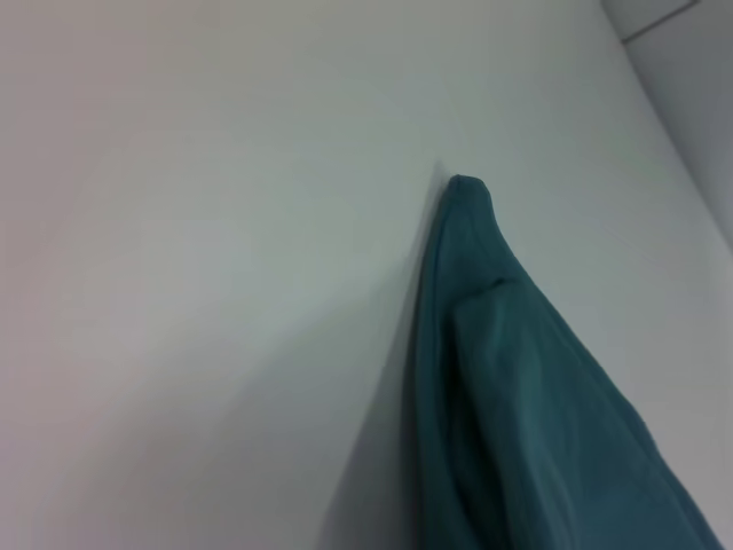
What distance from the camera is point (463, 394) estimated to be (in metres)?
0.26

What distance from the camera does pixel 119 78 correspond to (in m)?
0.18

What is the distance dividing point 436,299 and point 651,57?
0.71 meters

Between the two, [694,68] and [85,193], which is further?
[694,68]

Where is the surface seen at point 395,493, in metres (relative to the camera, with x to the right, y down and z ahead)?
(0.011, 0.065, 0.212)

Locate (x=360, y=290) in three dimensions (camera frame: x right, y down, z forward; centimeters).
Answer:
(0.1, 0.4, 23.5)

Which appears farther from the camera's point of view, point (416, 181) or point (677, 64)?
point (677, 64)

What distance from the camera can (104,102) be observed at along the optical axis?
17.7cm

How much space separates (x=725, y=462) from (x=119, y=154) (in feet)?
1.69

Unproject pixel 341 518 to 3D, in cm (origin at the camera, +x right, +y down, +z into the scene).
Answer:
(-0.5, 6.5, 19.0)

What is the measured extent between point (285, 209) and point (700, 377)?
0.47 m

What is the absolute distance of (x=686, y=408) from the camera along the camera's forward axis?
1.636 feet

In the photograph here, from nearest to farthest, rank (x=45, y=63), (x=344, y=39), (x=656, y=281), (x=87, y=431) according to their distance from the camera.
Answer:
(x=87, y=431), (x=45, y=63), (x=344, y=39), (x=656, y=281)

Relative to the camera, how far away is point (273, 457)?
178mm

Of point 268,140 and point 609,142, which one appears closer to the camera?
point 268,140

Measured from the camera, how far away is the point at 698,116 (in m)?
0.86

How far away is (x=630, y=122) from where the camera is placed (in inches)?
28.61

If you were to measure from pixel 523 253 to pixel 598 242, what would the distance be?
142 mm

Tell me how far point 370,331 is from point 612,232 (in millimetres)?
345

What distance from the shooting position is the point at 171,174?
18.5 centimetres

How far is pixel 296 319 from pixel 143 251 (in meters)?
0.05

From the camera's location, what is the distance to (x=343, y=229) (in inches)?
9.47

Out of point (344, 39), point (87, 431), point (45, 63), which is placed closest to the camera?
point (87, 431)
